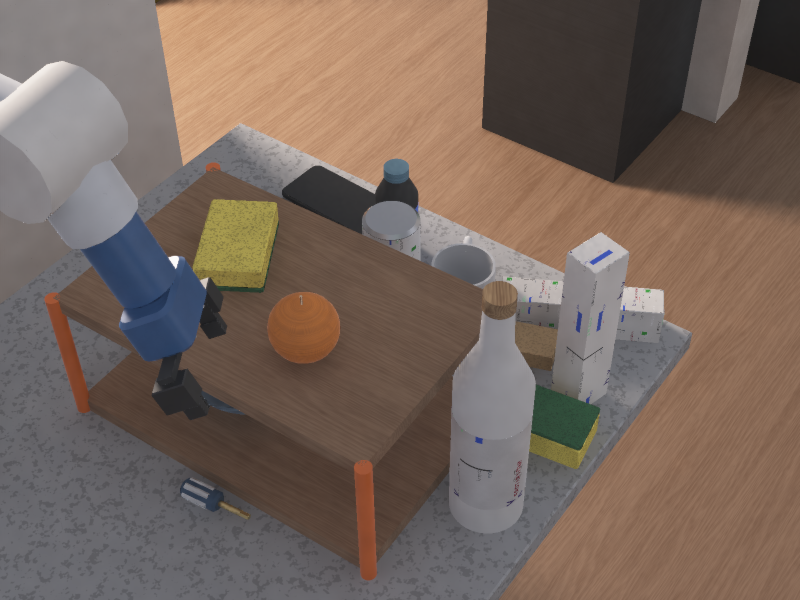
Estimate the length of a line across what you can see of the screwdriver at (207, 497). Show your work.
Physical size ≈ 7.9 cm
Edges: (182, 484), (249, 518)
Size in pixels = sqrt((249 - 182)^2 + (518 - 484)^2) = 75 px
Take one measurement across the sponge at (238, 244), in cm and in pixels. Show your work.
Physical size ≈ 7.4 cm
Edges: (201, 236), (272, 252)
Size in pixels = sqrt((272 - 201)^2 + (252 - 236)^2) = 73 px
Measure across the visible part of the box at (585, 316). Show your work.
Physical size ≈ 6.1 cm
Edges: (560, 312), (617, 321)
Size in pixels = sqrt((617 - 560)^2 + (321 - 312)^2) = 58 px
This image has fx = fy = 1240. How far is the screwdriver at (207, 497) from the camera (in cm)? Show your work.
Depth = focal length * physical size / size in pixels = 1240 * 7.9 / 75 = 130.6 cm
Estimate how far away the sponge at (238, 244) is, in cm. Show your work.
Depth = focal length * physical size / size in pixels = 1240 * 7.4 / 73 = 125.7 cm
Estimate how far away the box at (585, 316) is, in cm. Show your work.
Depth = focal length * physical size / size in pixels = 1240 * 6.1 / 58 = 130.4 cm
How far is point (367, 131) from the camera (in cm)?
268.8
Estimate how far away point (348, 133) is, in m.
2.68
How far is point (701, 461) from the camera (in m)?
2.05
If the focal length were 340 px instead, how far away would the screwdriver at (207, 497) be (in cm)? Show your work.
Depth = focal length * physical size / size in pixels = 340 * 7.9 / 75 = 35.8 cm
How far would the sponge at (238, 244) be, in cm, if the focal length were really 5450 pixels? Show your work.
Depth = focal length * physical size / size in pixels = 5450 * 7.4 / 73 = 552.5 cm
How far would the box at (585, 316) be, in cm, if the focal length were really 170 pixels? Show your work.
Depth = focal length * physical size / size in pixels = 170 * 6.1 / 58 = 17.9 cm
